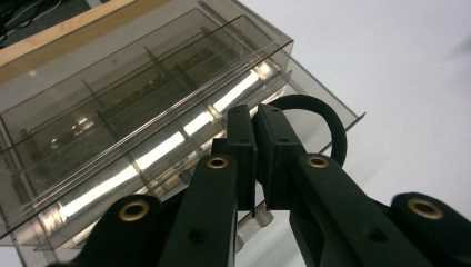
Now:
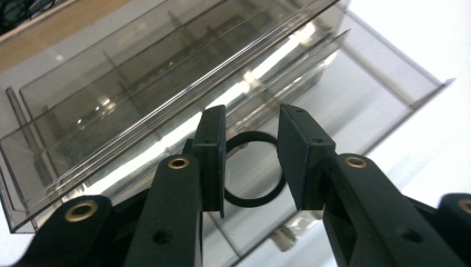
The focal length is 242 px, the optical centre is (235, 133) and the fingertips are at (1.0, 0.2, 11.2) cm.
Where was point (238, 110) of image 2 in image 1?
[202, 135]
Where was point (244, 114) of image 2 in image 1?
[207, 137]
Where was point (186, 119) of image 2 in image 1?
[158, 143]
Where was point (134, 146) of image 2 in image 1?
[109, 166]
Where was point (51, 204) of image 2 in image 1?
[28, 220]
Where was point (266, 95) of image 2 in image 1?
[224, 123]
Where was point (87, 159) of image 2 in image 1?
[64, 179]
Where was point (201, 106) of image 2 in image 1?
[172, 129]
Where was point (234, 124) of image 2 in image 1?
[199, 146]
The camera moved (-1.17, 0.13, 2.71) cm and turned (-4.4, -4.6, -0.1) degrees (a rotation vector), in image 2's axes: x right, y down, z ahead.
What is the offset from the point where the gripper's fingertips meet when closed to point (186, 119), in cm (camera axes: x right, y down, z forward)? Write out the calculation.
Same point in image 1: (158, 143)
Lens distortion: small
Without the rotation = (158, 143) rotated by (4.4, 4.6, 0.1) degrees = (179, 124)
Disparity in x = 179 − 186 = -7 px, too small to triangulate
Depth by eye ≈ 14.7 cm
Right of the camera = (x − centre x) × depth / focal length = (186 − 235) × 14.7 / 242 = -3.0 cm
Down from the camera = (y − centre y) × depth / focal length = (119 − 133) × 14.7 / 242 = -0.9 cm
From the fingertips = (right, down, depth) − fingertips = (-3.0, -0.9, 14.7) − (1.0, 0.2, 11.2) = (-4.0, -1.1, 3.5) cm
If I closed now, would that point be between the fingertips? no
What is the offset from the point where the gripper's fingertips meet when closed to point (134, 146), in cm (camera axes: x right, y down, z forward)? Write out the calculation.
Same point in image 1: (109, 166)
Lens distortion: small
Without the rotation = (109, 166) rotated by (4.4, 4.6, 0.1) degrees = (134, 146)
Disparity in x = 134 − 134 = 0 px, too small to triangulate
Depth by eye ≈ 13.5 cm
Right of the camera = (x − centre x) × depth / focal length = (134 − 235) × 13.5 / 242 = -5.6 cm
Down from the camera = (y − centre y) × depth / focal length = (146 − 133) × 13.5 / 242 = 0.7 cm
From the fingertips = (right, down, depth) − fingertips = (-5.6, 0.7, 13.5) − (1.0, 0.2, 11.2) = (-6.6, 0.5, 2.3) cm
If I closed now, would that point be between the fingertips? no
